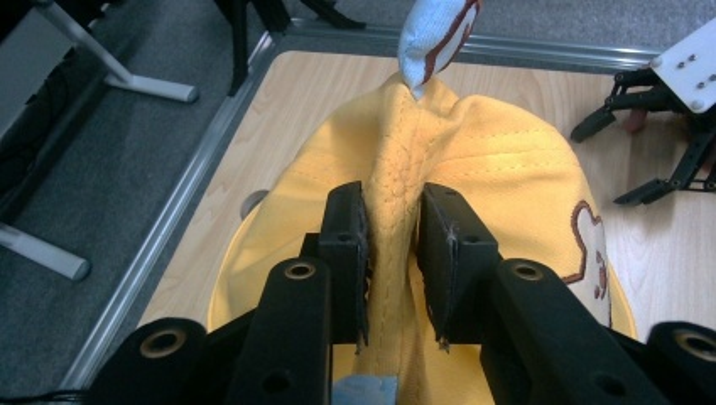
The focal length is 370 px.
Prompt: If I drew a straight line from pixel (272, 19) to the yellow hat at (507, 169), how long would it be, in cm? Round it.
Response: about 151cm

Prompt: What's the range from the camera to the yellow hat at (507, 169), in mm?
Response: about 134mm

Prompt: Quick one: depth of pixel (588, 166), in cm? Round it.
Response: about 38cm

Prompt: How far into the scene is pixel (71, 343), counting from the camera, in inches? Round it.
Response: about 44in

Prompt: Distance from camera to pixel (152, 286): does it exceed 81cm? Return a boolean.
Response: true

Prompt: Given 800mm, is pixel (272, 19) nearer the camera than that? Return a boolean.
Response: false

